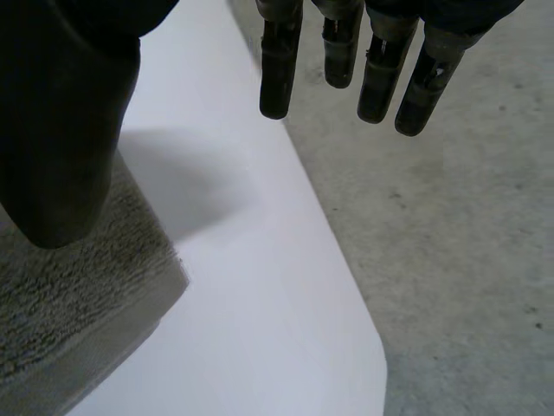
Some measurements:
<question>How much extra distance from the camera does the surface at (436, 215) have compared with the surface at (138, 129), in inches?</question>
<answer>8.7 in</answer>
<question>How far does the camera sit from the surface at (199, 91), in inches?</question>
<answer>13.2 in</answer>
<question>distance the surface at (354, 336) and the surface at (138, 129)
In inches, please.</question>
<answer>14.4 in</answer>
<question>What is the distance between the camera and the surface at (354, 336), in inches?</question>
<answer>17.6 in</answer>
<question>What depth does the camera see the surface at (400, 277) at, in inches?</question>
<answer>19.9 in</answer>
